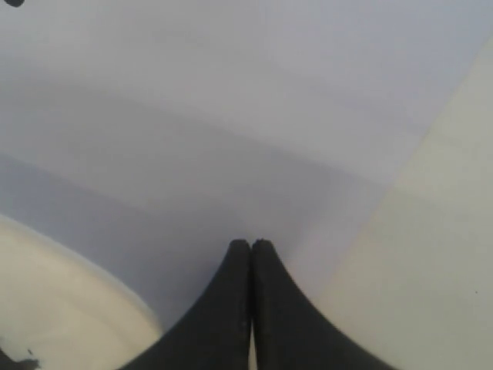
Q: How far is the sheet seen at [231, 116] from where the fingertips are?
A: roughly 5.6 cm
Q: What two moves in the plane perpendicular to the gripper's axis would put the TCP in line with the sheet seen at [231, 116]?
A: left 0.7 cm and up 4.0 cm
